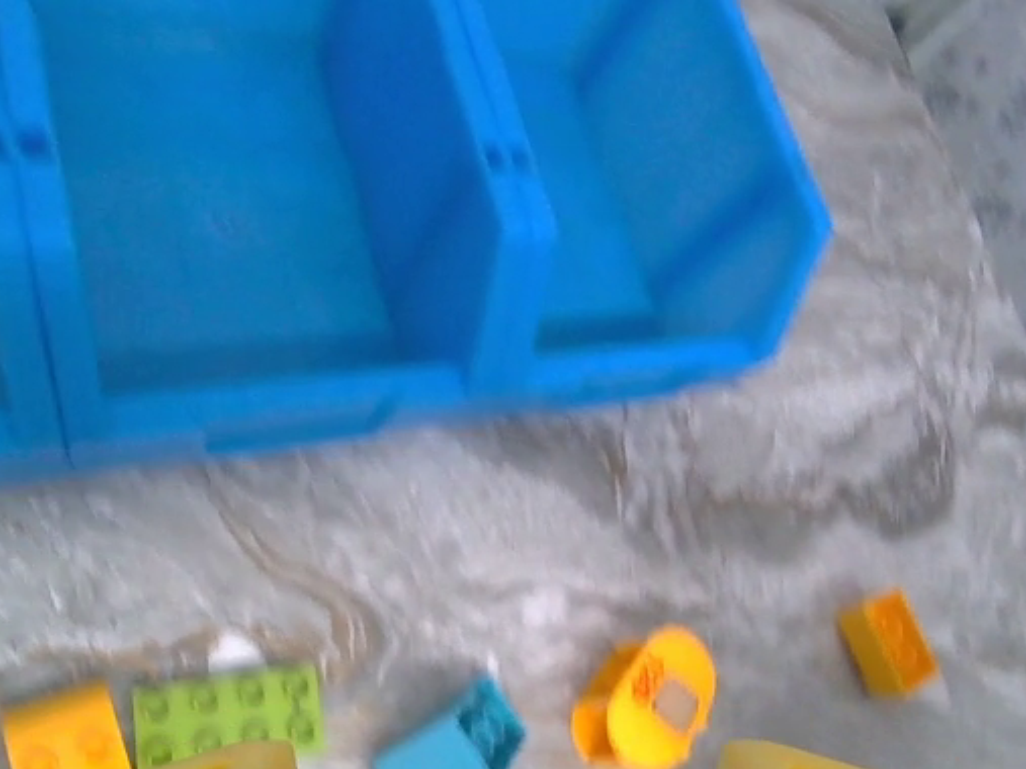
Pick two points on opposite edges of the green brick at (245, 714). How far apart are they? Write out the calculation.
Real size: about 6.3 cm
Opposite edges: (134, 725), (320, 707)
Size in the image = sqrt((320 - 134)^2 + (725 - 707)^2) = 187 px
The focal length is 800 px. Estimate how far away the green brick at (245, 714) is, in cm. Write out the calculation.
Depth = focal length * real size / size in the image = 800 * 6.3 / 187 = 27.0 cm
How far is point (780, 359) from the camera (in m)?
0.465
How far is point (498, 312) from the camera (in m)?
0.283
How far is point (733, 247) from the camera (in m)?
0.378
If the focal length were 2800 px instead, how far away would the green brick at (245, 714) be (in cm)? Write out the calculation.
Depth = focal length * real size / size in the image = 2800 * 6.3 / 187 = 94.3 cm
